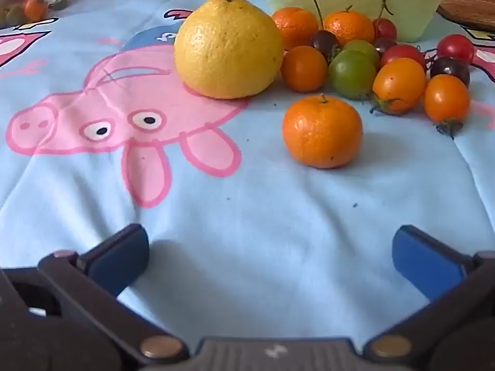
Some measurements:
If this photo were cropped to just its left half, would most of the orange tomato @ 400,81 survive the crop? no
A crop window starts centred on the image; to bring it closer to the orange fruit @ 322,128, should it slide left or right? right
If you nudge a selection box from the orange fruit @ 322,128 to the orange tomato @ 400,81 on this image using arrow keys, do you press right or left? right
